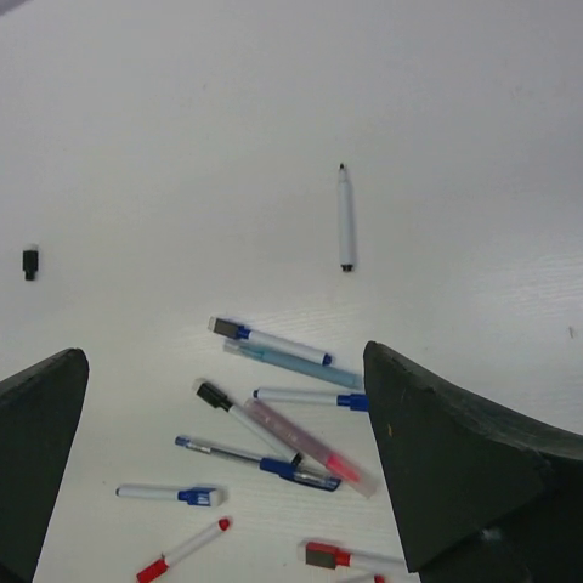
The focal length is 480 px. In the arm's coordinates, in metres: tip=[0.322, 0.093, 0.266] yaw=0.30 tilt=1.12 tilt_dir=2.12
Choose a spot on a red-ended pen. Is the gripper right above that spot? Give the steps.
Red-ended pen: pixel (202, 539)
Spot straight below the gripper: (378, 370)
Error right in the image ~ -0.155 m
Error up in the image ~ -0.138 m
Image right, in the arm's axes = (cos(yaw), sin(yaw)) = (cos(0.30), sin(0.30)) = (0.955, 0.296)
Image up, in the arm's axes = (-sin(yaw), cos(yaw)) = (-0.296, 0.955)
Move = error right * image right + error up * image up = -0.155 * (0.955, 0.296) + (-0.138) * (-0.296, 0.955) = (-0.107, -0.178) m
Goal = tip + move = (0.322, 0.093) + (-0.107, -0.178) = (0.215, -0.085) m
Distance to move = sqrt((-0.107)**2 + (-0.178)**2) = 0.208 m
Lined up (within 0.02 m)? 0.208 >= 0.02, so no
